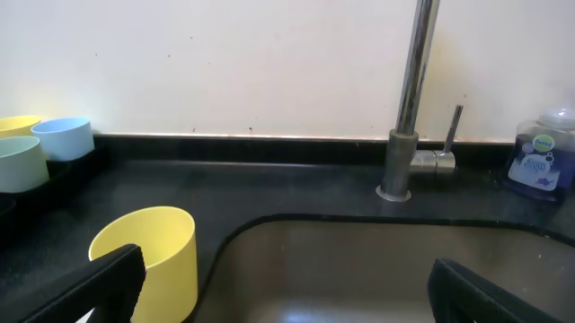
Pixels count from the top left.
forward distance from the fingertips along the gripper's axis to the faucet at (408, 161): 31.1 cm
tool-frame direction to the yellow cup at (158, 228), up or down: down
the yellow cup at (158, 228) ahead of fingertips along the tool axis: 14.8 cm
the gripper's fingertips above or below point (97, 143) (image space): below
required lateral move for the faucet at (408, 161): right
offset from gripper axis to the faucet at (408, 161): 17.1 cm to the right, then 12.1 cm down
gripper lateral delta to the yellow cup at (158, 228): 12.7 cm to the left
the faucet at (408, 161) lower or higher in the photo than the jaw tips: higher
